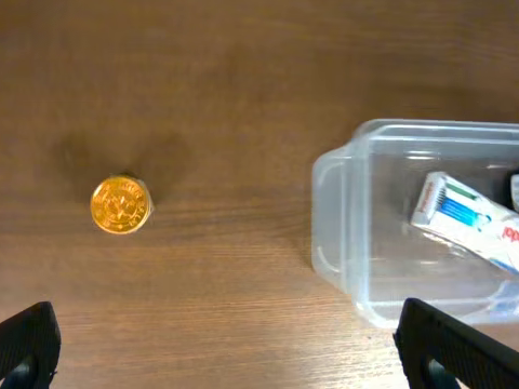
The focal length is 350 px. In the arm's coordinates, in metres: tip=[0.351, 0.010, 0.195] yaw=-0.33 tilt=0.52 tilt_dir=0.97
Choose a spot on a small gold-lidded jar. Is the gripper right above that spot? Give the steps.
Small gold-lidded jar: pixel (120, 198)
Where the gripper would land: (193, 245)
Gap right in the image: about -0.053 m
Gap up in the image: about 0.037 m
Image right, in the arm's axes = (cos(yaw), sin(yaw)) = (cos(-0.33), sin(-0.33)) = (0.946, -0.324)
Image up, in the arm's axes = (-sin(yaw), cos(yaw)) = (0.324, 0.946)
Move = gap right * image right + gap up * image up = -0.053 * (0.946, -0.324) + 0.037 * (0.324, 0.946) = (-0.038, 0.052) m
New position = tip + move = (0.351, 0.010) + (-0.038, 0.052) = (0.313, 0.062) m
Length of the move = sqrt((-0.038)^2 + 0.052^2) = 0.064 m
Lined up (within 0.02 m)? 0.064 >= 0.02, so no
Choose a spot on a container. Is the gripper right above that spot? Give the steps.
Container: pixel (385, 263)
Where the gripper would land: (193, 245)
Gap right in the image: about 0.179 m
Gap up in the image: about -0.019 m
Image right, in the arm's axes = (cos(yaw), sin(yaw)) = (cos(-0.33), sin(-0.33)) = (0.946, -0.324)
Image up, in the arm's axes = (-sin(yaw), cos(yaw)) = (0.324, 0.946)
Move = gap right * image right + gap up * image up = 0.179 * (0.946, -0.324) + (-0.019) * (0.324, 0.946) = (0.163, -0.076) m
New position = tip + move = (0.351, 0.010) + (0.163, -0.076) = (0.514, -0.066) m
Length of the move = sqrt(0.163^2 + (-0.076)^2) = 0.180 m
Lined up (within 0.02 m)? 0.180 >= 0.02, so no
